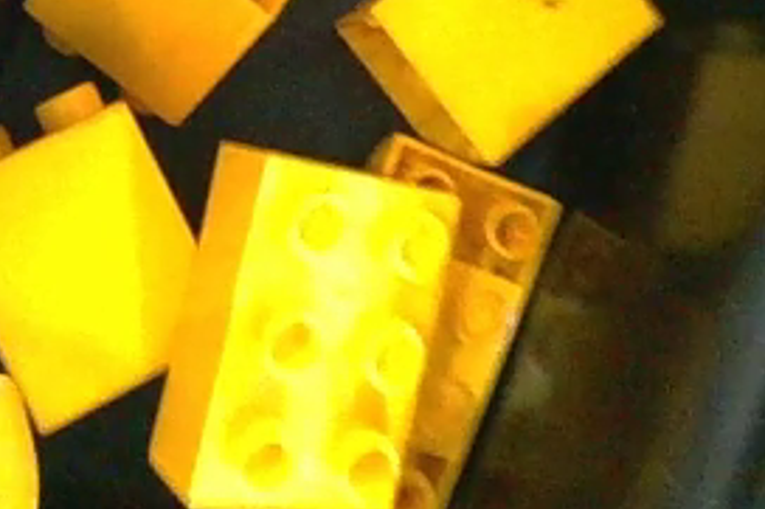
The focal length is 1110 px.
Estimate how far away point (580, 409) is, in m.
0.17
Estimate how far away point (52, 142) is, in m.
0.16
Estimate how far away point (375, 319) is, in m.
0.16
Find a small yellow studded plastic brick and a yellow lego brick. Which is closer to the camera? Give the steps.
Small yellow studded plastic brick: pixel (299, 344), depth: about 15.2 cm
Yellow lego brick: pixel (502, 32), depth: about 18.1 cm
Comparison: 15.2 < 18.1
Closer: small yellow studded plastic brick
